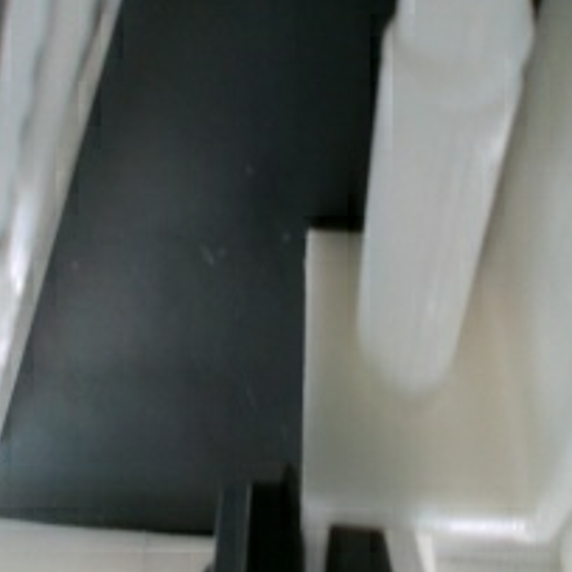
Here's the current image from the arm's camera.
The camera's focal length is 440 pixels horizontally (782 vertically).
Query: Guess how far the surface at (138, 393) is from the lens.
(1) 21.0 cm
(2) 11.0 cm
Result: 2
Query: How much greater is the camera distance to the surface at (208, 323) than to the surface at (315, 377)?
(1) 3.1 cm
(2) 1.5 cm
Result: 1
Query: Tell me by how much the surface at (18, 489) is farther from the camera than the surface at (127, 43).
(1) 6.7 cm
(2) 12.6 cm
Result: 1
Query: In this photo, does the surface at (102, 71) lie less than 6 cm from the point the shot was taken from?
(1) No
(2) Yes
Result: 1
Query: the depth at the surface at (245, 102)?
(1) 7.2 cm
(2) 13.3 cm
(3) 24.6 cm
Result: 1
